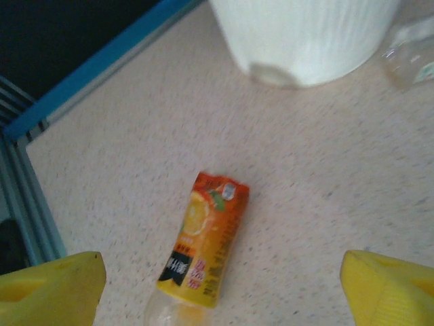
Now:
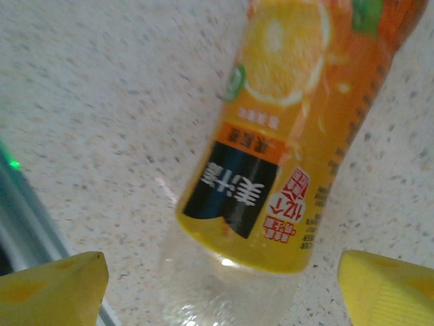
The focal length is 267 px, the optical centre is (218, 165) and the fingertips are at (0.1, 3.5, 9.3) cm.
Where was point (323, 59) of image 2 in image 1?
[206, 219]
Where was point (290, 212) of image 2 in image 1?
[197, 276]
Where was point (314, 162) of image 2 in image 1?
[206, 256]
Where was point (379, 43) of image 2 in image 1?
[226, 213]
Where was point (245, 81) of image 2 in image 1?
[184, 226]
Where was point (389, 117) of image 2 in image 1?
[258, 239]
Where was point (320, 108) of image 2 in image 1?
[206, 236]
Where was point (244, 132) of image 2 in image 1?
[182, 245]
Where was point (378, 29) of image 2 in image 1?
[225, 209]
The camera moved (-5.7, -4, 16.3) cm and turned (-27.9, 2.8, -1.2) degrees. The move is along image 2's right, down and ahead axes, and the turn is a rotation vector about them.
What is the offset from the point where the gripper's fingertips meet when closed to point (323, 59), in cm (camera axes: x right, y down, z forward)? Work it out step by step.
Match in image 1: (206, 219)
Lens distortion: small
With the camera's turn undone = (206, 219) rotated by (27.9, -2.8, 1.2) degrees = (192, 86)
Shift in x = 192 - 323 = -131 px
Pixels from centre = 192 - 218 = -26 px
Depth = (focal length * move right - pixels from centre * move ahead) / shift = (267 * (-5.7) - (-26) * 16.3) / (-131) = (-1521.9 - (-423.8)) / (-131) = -1098.1 / (-131) = 8.4 cm
Right of the camera = (x - centre x) * depth / focal length = (323 - 218) * 8.4 / 267 = 3.3 cm
Down from the camera = (y - centre y) * depth / focal length = (59 - 165) * 8.4 / 267 = -3.3 cm
From the fingertips = (right, down, depth) - fingertips = (3.3, -3.3, 8.4) - (0.1, 3.5, 9.3) = (3.2, -6.8, -0.9) cm
Between the fingers? no
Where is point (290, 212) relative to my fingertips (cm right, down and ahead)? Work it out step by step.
Match in image 1: (197, 276)
Lens distortion: small
With the camera's turn undone = (197, 276) rotated by (27.9, -2.8, 1.2) degrees = (185, 140)
Shift in x = 185 - 290 = -105 px
Pixels from centre = 185 - 218 = -33 px
Depth = (focal length * move right - pixels from centre * move ahead) / shift = (267 * (-5.7) - (-33) * 16.3) / (-105) = (-1521.9 - (-537.9)) / (-105) = -984 / (-105) = 9.4 cm
Right of the camera = (x - centre x) * depth / focal length = (290 - 218) * 9.4 / 267 = 2.5 cm
Down from the camera = (y - centre y) * depth / focal length = (212 - 165) * 9.4 / 267 = 1.7 cm
From the fingertips = (right, down, depth) - fingertips = (2.5, 1.7, 9.4) - (0.1, 3.5, 9.3) = (2.4, -1.8, 0.1) cm
Between the fingers? maybe
